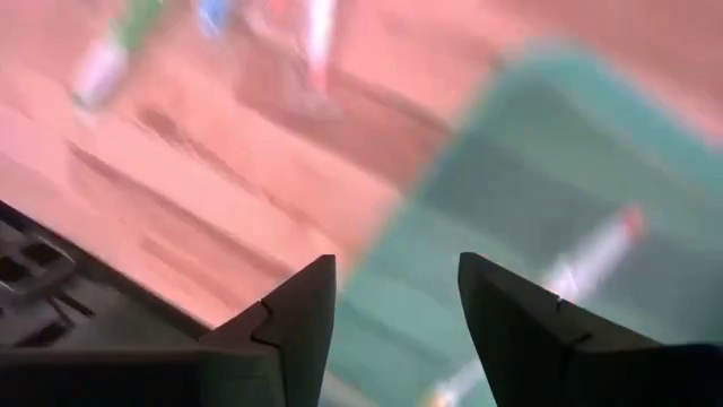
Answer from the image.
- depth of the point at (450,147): 18.8 cm
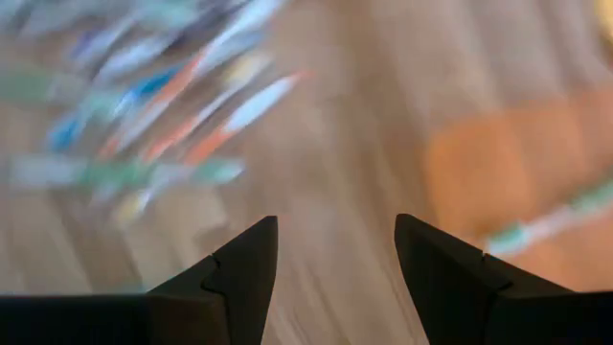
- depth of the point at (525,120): 22.3 cm
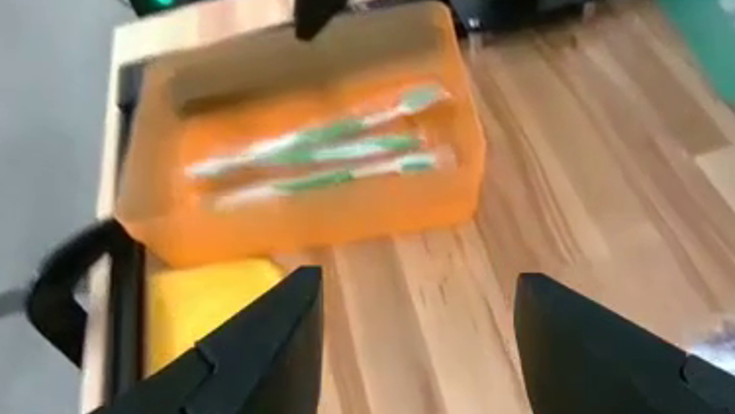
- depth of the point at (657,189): 45.5 cm
